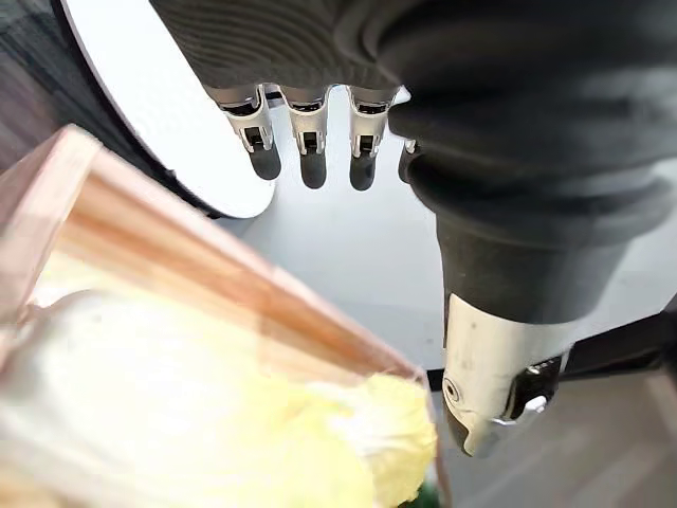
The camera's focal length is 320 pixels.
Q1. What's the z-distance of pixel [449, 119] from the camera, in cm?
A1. 5.4

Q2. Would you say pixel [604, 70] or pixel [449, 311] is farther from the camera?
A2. pixel [449, 311]

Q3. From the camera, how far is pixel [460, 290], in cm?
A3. 7.6

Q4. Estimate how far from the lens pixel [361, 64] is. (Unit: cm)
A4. 7.0

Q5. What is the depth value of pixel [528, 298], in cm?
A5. 6.7

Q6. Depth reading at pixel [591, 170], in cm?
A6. 5.1

